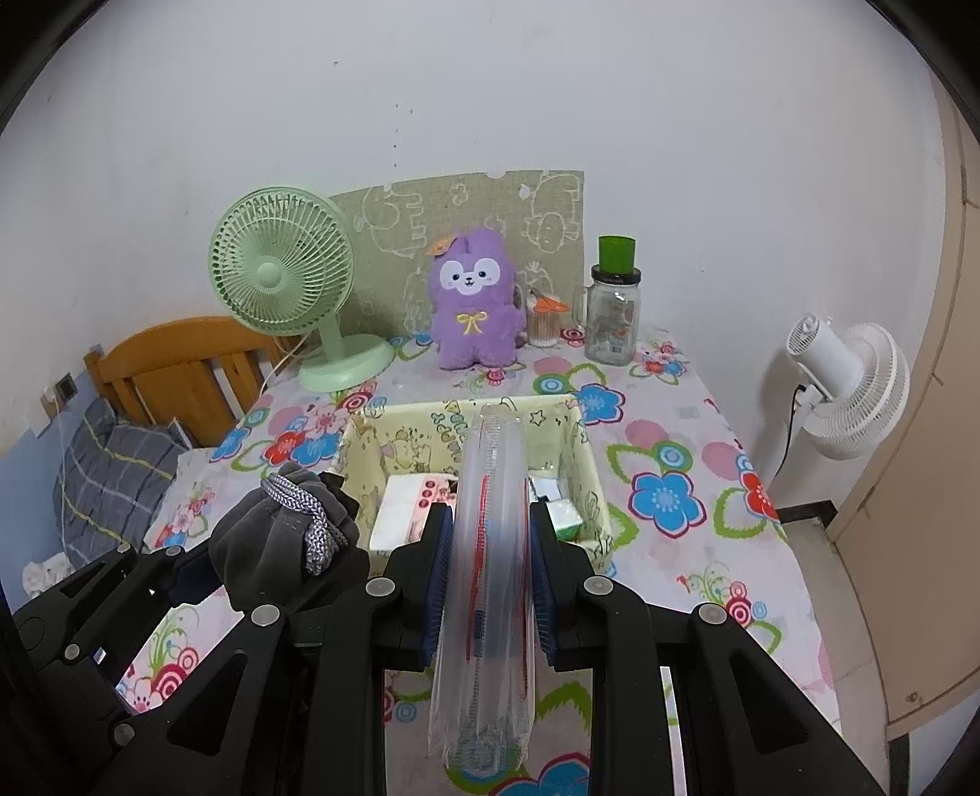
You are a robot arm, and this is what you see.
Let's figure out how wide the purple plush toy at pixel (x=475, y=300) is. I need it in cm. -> 12.1 centimetres or so.
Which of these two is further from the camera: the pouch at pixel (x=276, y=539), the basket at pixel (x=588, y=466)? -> The basket, I'd say.
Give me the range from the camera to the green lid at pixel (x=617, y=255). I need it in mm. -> Roughly 448 millimetres from the viewpoint.
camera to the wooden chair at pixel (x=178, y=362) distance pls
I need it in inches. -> Roughly 27.6 inches.
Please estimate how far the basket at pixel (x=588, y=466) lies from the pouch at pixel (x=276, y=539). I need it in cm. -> It comes to 19.9 centimetres.
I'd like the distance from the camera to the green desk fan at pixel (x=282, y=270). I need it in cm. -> 39.0 centimetres from the camera.
